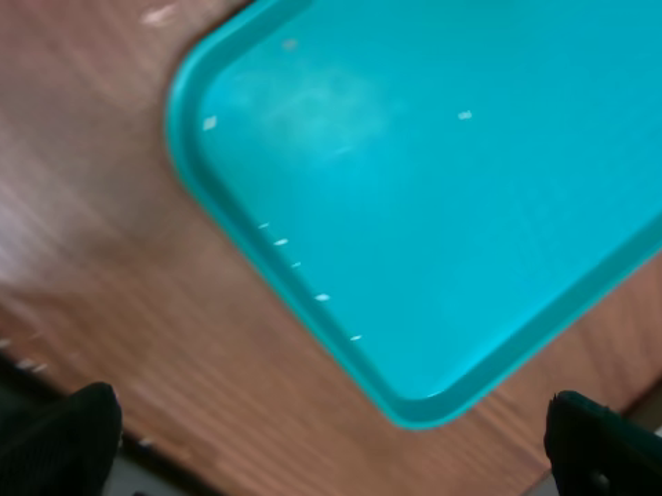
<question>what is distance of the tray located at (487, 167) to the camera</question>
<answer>That's 10.9 in.</answer>
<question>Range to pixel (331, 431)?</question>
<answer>About 12.6 in from the camera.</answer>
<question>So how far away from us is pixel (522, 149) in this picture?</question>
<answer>It's about 11.1 in away.</answer>
